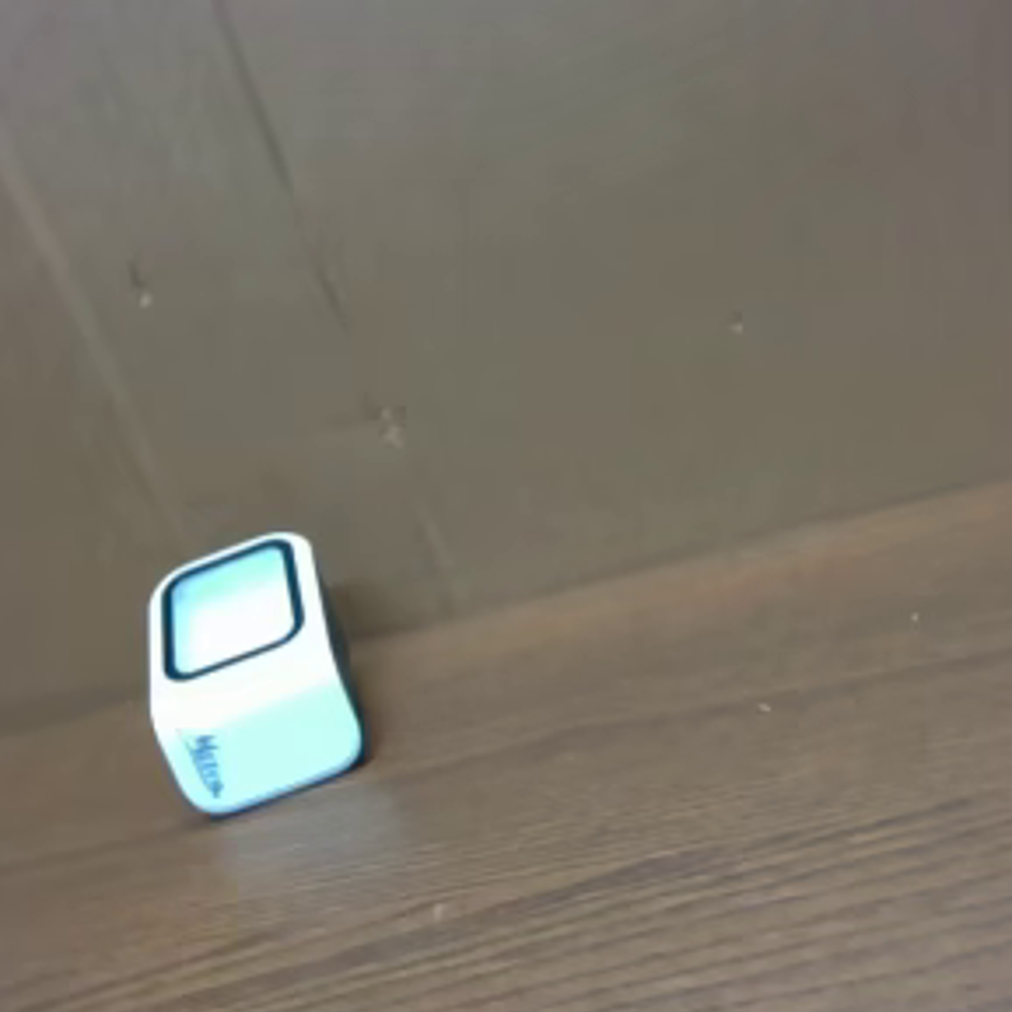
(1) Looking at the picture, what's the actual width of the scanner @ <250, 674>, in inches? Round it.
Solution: About 4 inches across.
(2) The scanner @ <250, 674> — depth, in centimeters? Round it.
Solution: Estimated at 53 centimeters.
